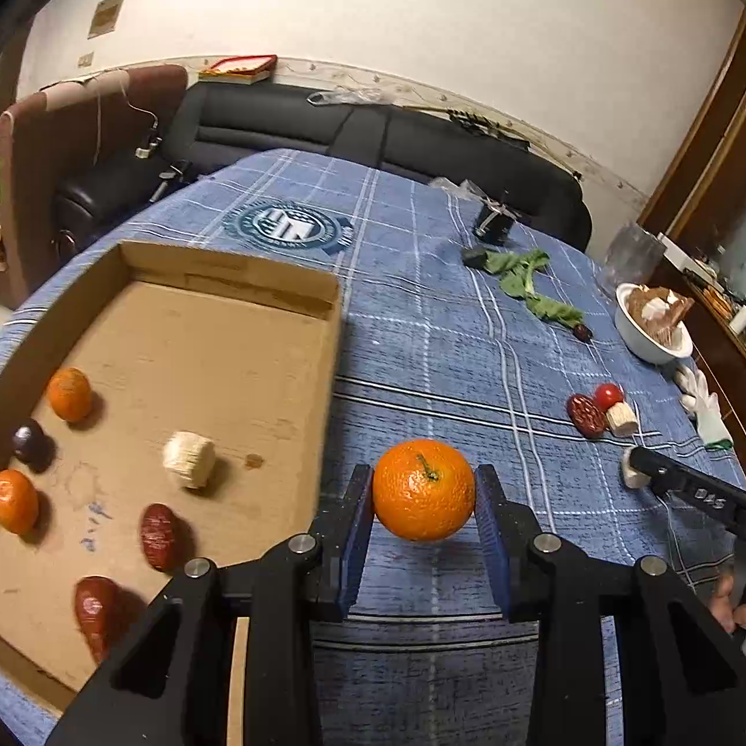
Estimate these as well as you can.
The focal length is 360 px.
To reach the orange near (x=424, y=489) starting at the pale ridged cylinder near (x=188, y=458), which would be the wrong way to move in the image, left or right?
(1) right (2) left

(2)

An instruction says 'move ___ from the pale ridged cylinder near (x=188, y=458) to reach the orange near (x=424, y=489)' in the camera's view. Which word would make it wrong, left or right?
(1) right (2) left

(2)

